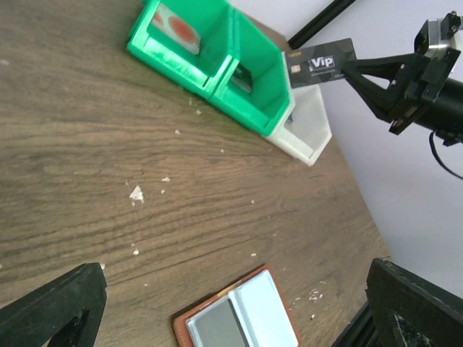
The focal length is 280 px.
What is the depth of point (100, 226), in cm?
25.0
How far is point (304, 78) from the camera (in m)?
0.357
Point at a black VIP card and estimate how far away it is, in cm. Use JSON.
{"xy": [315, 64], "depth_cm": 35.6}
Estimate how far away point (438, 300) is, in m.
0.064
